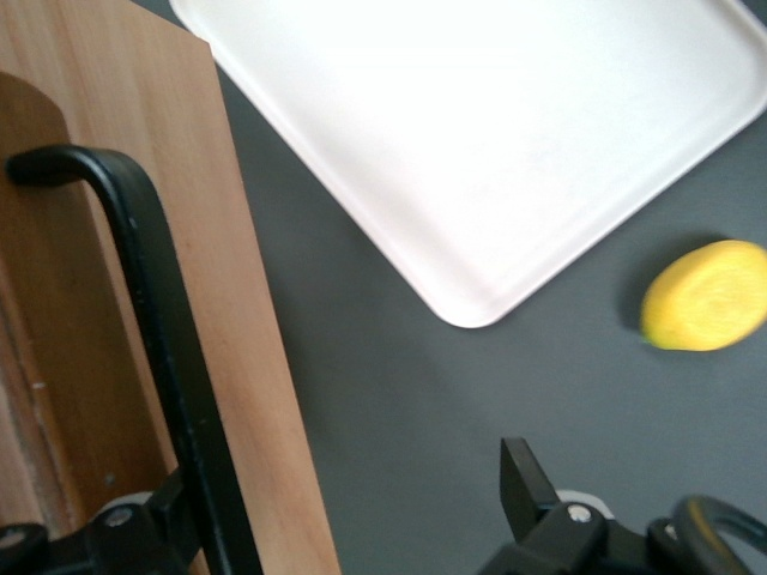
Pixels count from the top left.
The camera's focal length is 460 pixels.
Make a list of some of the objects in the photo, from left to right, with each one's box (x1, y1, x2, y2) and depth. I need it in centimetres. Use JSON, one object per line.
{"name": "white plastic tray", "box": [171, 0, 767, 327], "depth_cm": 33.5}
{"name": "yellow lemon", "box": [641, 240, 767, 351], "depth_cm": 28.2}

